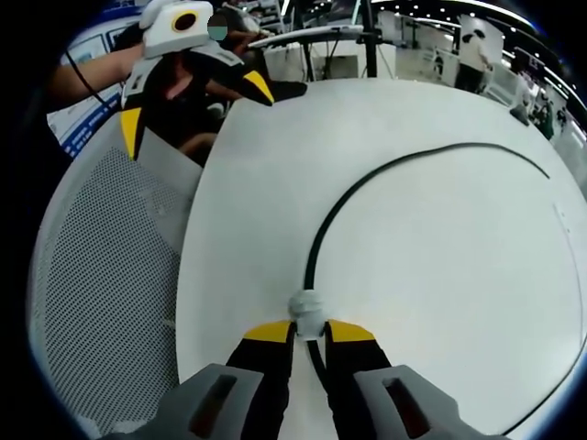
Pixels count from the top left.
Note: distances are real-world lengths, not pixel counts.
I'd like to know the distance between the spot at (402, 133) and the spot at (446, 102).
Approximately 24.9 centimetres.

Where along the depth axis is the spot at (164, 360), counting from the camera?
Approximately 12.4 centimetres.

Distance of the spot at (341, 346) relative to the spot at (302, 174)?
Approximately 16.6 centimetres.

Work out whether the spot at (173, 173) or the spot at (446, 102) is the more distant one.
The spot at (446, 102).

